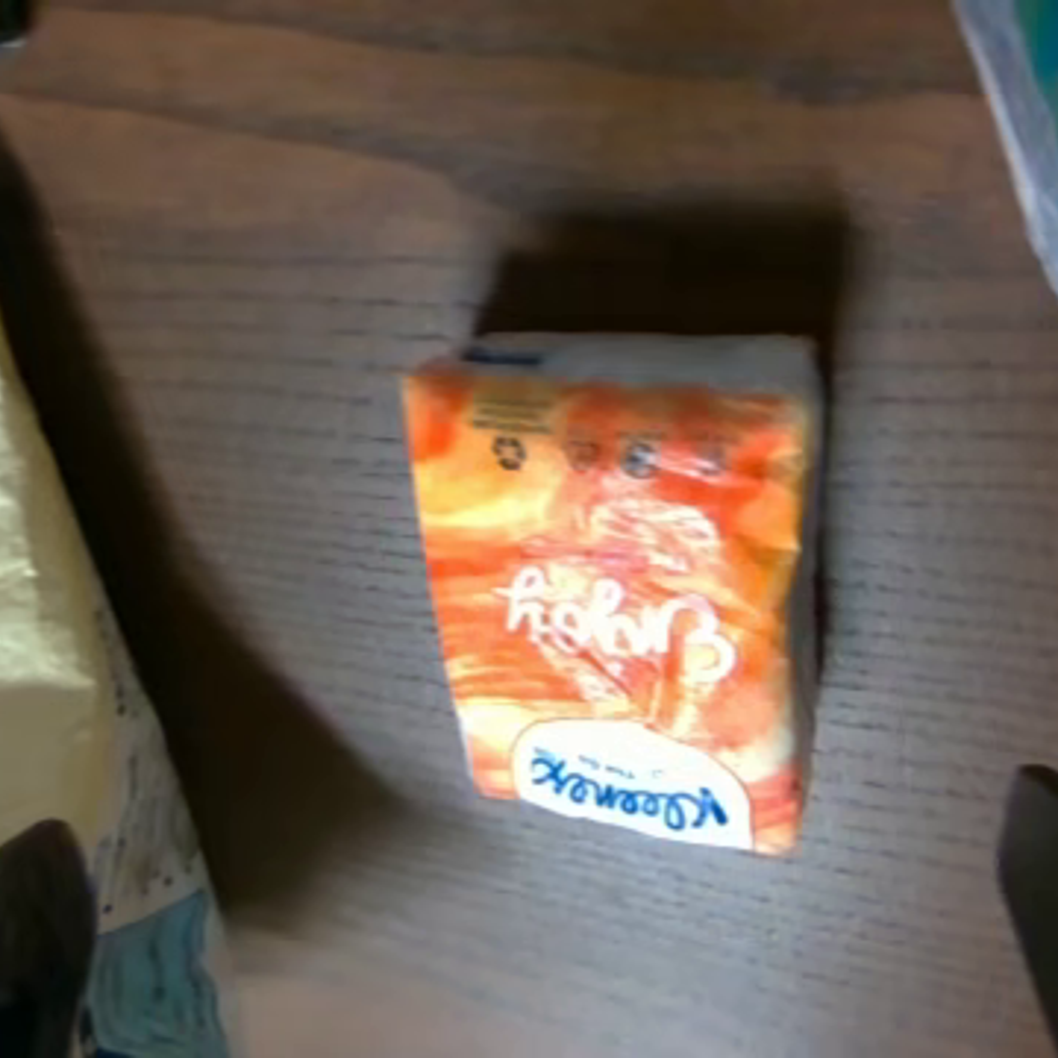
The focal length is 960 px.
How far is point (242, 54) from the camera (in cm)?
14.0
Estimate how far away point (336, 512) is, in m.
0.172
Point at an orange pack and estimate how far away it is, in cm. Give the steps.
Pixel: (615, 586)
Edge pixels: (433, 590), (797, 595)
Span in pixels = sqrt((797 - 433)**2 + (595 - 590)**2) = 364 px
Actual span ~ 5.0 cm
Distance = focal length * actual span / span in pixels = 960 * 5.0 / 364 = 13.2 cm
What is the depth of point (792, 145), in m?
0.123
